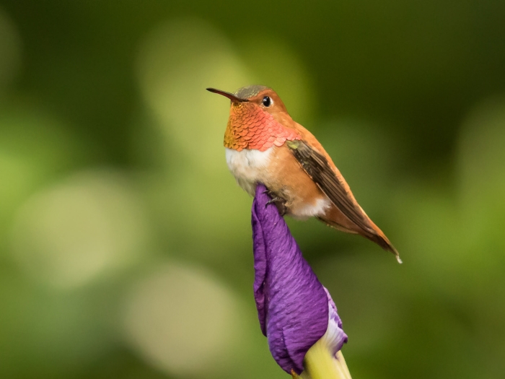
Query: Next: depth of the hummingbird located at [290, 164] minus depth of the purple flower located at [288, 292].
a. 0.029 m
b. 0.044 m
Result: b
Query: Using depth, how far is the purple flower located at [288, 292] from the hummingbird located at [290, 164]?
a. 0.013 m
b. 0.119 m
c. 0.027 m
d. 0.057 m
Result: d
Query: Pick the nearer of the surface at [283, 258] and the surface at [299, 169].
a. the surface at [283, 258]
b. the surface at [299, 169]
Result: a
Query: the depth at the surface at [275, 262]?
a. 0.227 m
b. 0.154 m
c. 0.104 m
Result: a
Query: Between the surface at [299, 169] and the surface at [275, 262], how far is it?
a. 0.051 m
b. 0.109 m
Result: a
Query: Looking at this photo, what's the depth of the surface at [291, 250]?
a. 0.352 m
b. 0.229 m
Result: b
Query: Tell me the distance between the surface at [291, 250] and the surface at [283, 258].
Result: 0.003 m
